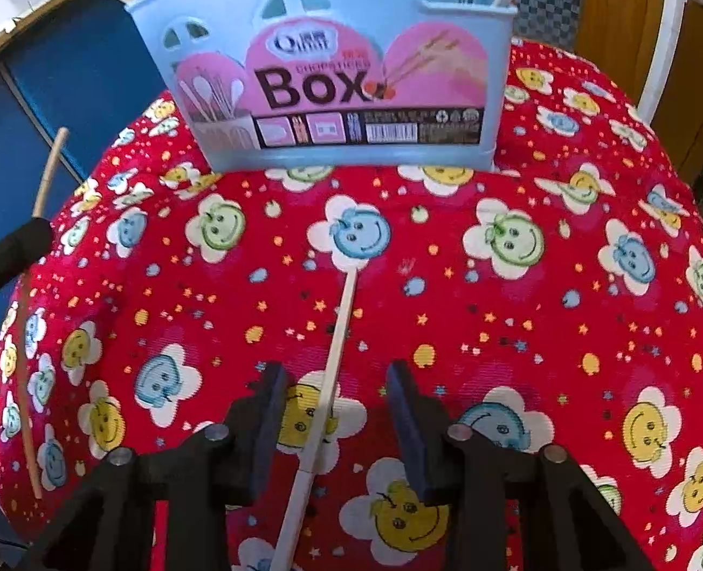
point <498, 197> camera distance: 0.15 m
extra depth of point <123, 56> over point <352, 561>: 0.30 m
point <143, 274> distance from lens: 0.17 m
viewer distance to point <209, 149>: 0.18 m
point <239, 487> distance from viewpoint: 0.06 m
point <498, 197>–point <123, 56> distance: 0.66 m
